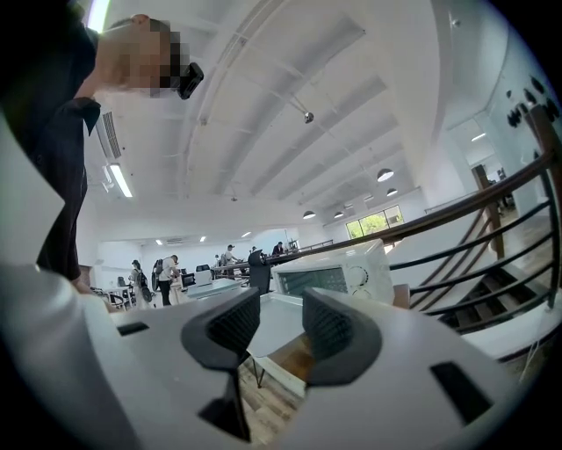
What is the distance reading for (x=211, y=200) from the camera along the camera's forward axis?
172.65 inches

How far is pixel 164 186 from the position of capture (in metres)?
3.021

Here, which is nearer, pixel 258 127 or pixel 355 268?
pixel 355 268

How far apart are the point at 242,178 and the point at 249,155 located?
4.533ft

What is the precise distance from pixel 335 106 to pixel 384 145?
2.620 metres

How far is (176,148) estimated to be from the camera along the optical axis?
2.131 m

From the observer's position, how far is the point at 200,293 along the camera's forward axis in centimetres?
149.0

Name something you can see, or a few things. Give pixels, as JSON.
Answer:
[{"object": "folded-down oven door", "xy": [279, 323]}]

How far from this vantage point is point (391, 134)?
9.879 feet

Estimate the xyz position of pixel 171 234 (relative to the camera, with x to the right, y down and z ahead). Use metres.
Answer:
(-3.292, 0.390, 3.340)

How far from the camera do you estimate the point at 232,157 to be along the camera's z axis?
320.1 cm

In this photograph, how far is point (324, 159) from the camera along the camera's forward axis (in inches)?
166.40

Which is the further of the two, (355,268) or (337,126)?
(337,126)

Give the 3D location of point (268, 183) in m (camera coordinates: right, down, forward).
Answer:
(-0.436, -1.375, 4.648)

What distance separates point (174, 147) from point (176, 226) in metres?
2.412

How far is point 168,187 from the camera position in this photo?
122.75 inches

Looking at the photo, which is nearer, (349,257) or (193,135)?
(349,257)

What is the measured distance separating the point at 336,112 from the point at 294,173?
8.174ft
